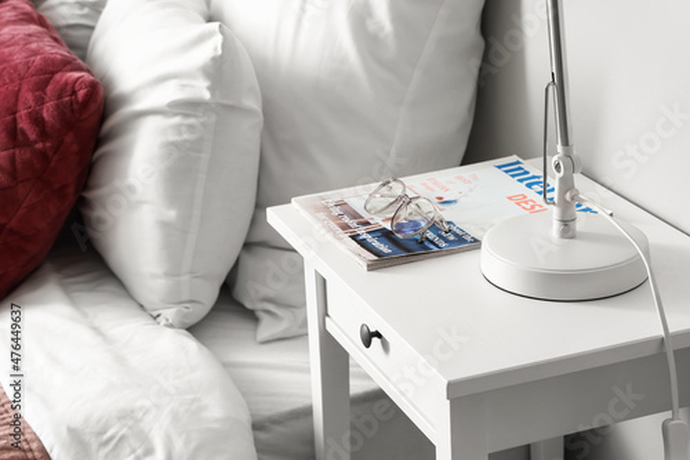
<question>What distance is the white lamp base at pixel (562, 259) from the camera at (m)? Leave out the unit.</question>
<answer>1.54</answer>
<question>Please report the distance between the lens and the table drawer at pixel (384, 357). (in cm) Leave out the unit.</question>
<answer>159</answer>
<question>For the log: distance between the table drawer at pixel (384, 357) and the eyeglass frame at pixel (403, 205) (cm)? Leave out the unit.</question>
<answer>21</answer>
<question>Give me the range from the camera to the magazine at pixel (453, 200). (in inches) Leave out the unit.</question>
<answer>70</answer>
